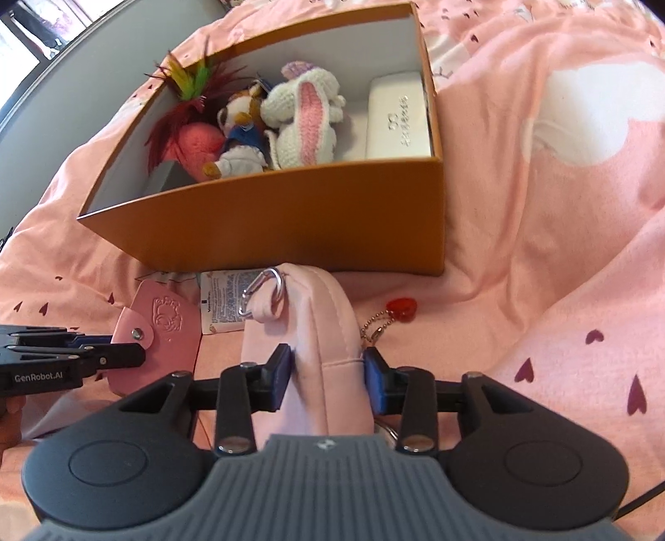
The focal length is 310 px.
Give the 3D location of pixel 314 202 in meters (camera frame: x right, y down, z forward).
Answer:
(-0.007, -0.039, 0.155)

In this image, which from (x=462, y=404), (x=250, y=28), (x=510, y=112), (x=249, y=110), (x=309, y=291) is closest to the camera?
(x=462, y=404)

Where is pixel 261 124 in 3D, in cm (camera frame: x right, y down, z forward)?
(-6.7, -15.9, 28.6)

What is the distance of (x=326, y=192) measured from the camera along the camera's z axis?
0.476ft

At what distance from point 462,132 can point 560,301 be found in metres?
0.172

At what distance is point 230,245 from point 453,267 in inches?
6.35

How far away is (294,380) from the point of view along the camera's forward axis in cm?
13.1

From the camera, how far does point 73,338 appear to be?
7.51 inches

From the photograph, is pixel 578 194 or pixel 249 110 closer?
pixel 578 194

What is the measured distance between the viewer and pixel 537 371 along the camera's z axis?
116mm

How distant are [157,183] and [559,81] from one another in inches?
14.37

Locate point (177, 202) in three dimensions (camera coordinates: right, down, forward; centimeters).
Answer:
(-9.1, -4.8, 17.1)

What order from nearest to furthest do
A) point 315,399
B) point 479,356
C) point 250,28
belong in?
point 315,399 → point 479,356 → point 250,28

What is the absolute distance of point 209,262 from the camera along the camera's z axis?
0.259 metres

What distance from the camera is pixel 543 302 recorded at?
16.0cm

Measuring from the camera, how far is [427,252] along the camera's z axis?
0.184 meters

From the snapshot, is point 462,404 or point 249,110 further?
point 249,110

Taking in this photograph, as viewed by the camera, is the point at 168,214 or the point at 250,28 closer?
the point at 168,214

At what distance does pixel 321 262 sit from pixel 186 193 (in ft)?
0.343

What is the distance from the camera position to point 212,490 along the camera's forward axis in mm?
40

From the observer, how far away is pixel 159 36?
3.991 ft

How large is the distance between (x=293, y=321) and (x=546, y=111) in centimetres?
23.7

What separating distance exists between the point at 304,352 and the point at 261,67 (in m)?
0.312
